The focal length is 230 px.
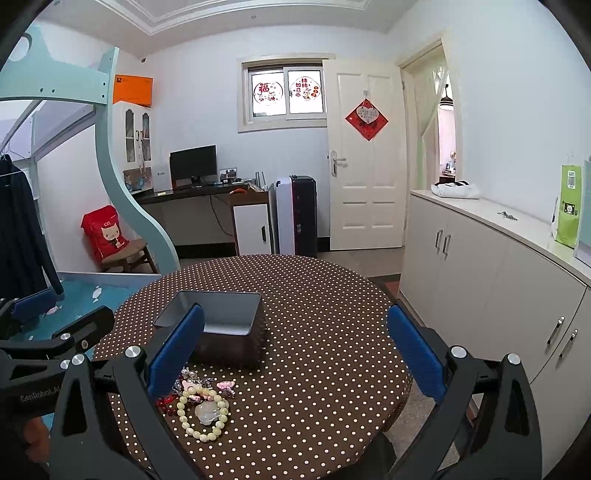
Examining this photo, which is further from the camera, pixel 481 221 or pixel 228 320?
pixel 481 221

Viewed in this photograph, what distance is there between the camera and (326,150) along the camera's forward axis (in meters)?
2.096

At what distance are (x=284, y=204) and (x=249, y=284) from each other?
54.15 inches

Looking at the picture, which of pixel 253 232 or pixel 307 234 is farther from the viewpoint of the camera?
pixel 307 234

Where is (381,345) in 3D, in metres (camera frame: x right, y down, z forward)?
(0.124, 0.149, 0.287)

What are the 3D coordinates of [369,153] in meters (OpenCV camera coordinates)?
(0.711, -0.844, 1.997)

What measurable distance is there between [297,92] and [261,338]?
2384 millimetres

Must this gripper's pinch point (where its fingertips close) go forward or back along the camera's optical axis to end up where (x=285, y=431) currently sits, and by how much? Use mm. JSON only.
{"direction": "forward", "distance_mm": 47}

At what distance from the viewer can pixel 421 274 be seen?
1.129 meters

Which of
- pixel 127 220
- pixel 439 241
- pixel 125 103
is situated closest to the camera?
pixel 127 220

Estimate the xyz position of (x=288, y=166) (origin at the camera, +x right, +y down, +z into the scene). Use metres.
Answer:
(-0.061, -0.721, 2.136)

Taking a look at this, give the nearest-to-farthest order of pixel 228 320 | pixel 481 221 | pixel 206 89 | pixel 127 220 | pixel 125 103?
pixel 228 320, pixel 481 221, pixel 127 220, pixel 125 103, pixel 206 89

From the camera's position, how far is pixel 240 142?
6.698ft

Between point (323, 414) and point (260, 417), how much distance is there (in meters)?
0.069

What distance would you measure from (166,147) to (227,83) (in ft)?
2.990

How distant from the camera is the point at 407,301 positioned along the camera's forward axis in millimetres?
1288

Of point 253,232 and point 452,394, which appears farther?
point 253,232

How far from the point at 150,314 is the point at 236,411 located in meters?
0.279

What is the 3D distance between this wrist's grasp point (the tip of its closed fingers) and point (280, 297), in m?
0.305

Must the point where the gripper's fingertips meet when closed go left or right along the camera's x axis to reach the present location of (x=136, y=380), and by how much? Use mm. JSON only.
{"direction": "left", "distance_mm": 51}

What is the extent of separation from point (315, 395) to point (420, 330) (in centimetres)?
20.3

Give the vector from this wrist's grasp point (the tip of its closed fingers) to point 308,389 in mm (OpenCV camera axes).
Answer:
(16, 140, 102)

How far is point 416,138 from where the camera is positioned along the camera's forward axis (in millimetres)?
1925

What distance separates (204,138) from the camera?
198.9cm

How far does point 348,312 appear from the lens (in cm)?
36.8

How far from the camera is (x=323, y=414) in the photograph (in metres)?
0.195

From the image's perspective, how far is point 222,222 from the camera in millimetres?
2313
